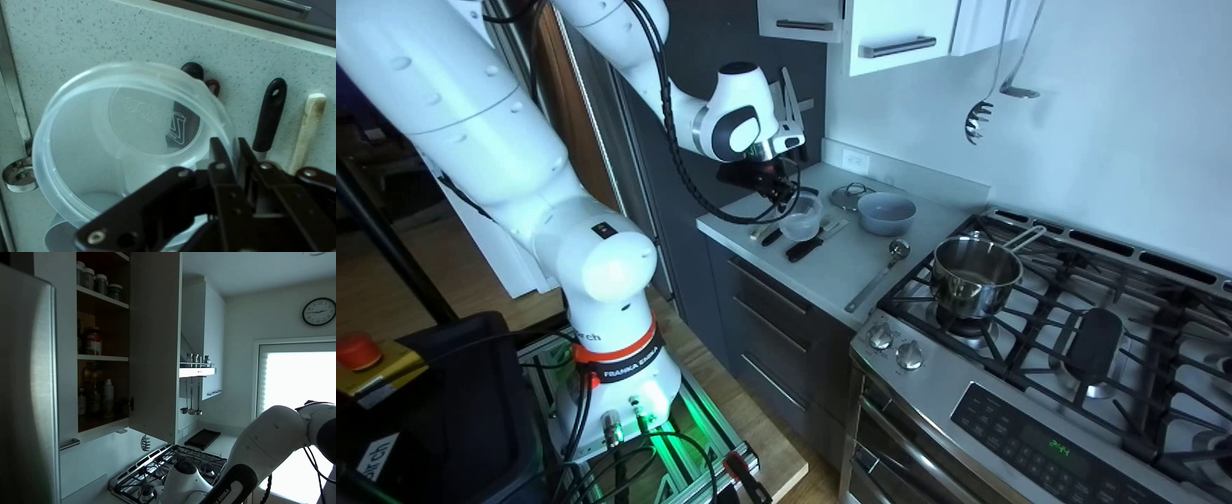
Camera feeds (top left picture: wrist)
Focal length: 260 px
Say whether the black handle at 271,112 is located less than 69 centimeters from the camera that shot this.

yes

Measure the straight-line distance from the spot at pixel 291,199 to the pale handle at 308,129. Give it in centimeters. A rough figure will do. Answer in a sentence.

The actual distance between the spot at pixel 291,199 and the pale handle at 308,129 is close to 29 centimeters.

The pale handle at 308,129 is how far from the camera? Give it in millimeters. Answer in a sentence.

Seen from the camera, the pale handle at 308,129 lies at a depth of 347 millimeters.

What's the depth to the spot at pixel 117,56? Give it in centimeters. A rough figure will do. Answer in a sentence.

Measured from the camera, the spot at pixel 117,56 is 31 centimeters away.

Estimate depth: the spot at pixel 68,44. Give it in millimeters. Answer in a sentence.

The camera is separated from the spot at pixel 68,44 by 302 millimeters.

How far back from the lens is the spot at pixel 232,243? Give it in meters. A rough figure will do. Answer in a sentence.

The camera is separated from the spot at pixel 232,243 by 0.07 meters.

